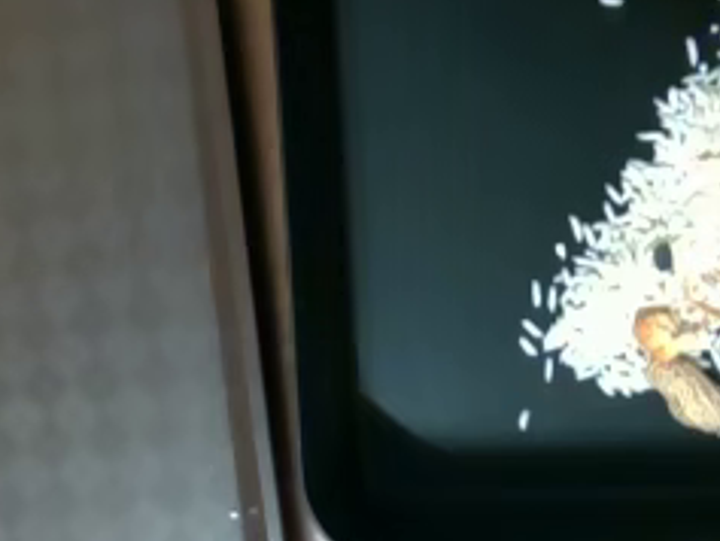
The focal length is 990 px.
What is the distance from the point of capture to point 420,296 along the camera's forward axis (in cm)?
27.4

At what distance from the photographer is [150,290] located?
28.4 centimetres

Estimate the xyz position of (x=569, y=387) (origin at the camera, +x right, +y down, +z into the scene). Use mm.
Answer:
(56, 32, 269)

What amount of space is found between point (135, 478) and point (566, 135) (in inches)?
6.17

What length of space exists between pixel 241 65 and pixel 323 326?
7.7 cm

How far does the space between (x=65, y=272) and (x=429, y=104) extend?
116 millimetres

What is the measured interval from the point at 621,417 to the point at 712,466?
2.7 cm

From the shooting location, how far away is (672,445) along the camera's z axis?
0.267 m

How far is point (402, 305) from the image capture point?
10.83 inches

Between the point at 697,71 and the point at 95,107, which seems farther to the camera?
the point at 95,107

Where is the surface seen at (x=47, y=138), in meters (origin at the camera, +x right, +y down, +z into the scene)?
(-0.092, -0.039, 0.286)

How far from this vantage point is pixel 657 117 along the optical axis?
263mm

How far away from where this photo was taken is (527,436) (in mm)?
272

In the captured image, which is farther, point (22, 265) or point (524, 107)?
point (22, 265)

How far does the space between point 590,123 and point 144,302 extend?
0.134m

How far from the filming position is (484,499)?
0.273 meters

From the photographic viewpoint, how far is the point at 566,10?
26.6cm

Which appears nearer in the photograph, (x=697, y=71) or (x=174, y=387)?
(x=697, y=71)

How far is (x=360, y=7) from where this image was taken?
0.897 feet

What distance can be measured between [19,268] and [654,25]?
0.190 metres

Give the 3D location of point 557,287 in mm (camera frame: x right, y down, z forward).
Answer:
(52, 5, 268)
